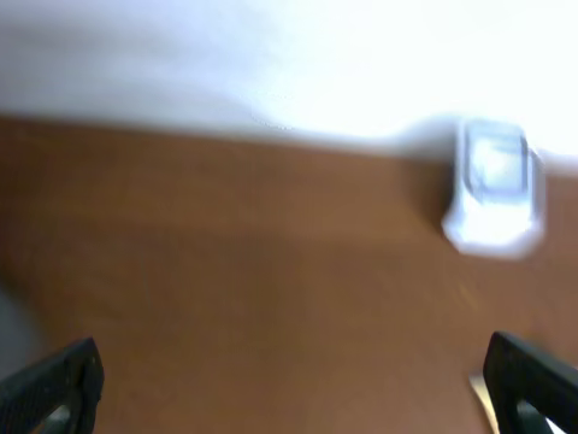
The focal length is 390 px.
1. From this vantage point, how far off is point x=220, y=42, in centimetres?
43.9 cm
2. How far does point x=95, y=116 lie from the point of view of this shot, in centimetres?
57.0 cm
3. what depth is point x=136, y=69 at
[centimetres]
48.7 cm
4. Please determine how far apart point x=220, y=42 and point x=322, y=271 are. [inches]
11.4 in
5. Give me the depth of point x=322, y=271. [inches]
18.7 in
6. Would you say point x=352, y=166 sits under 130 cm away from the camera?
yep
